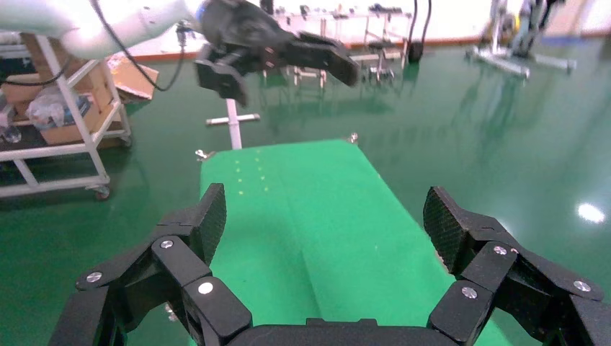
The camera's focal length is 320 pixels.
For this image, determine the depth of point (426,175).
Looks like 2.58 m.
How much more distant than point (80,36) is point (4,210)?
That's about 1.65 m.
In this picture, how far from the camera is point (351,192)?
Approximately 1.04 m.
